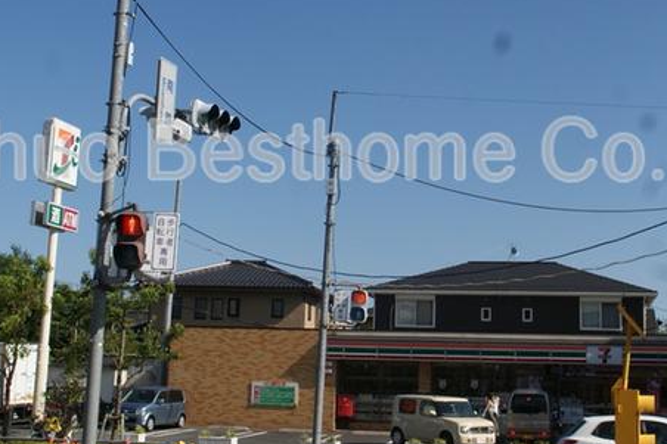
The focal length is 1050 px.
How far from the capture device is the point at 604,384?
44.8m

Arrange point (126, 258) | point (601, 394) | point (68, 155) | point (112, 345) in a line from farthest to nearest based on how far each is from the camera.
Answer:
point (601, 394) > point (112, 345) > point (68, 155) > point (126, 258)

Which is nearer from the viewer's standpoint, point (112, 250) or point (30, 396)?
point (112, 250)

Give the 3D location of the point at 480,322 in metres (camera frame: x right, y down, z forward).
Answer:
(6.62, 4.50, 47.58)

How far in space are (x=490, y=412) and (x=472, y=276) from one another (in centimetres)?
1180

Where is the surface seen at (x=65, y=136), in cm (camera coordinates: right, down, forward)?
(-391, -126, 1557)

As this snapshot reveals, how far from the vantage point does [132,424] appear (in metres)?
37.9

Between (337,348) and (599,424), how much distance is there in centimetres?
2591

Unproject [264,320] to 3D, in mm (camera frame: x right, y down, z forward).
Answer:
(-3114, 4493, 48851)

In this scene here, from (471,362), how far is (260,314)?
10610 mm

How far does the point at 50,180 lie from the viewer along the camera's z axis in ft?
49.9

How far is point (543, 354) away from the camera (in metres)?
42.8

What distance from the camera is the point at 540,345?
42.9 m

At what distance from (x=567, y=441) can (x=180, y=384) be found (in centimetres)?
2794

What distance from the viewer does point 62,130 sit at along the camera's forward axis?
1547 cm

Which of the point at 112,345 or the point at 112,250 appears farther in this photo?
the point at 112,345

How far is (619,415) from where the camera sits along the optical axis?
9945 millimetres

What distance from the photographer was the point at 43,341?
83.2 ft

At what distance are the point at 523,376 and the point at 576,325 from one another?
11.9 feet

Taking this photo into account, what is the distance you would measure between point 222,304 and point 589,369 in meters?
16.7

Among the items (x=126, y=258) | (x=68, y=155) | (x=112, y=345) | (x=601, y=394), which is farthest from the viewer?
(x=601, y=394)

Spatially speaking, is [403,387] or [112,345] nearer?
[112,345]

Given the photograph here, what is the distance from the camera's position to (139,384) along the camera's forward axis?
47447 mm
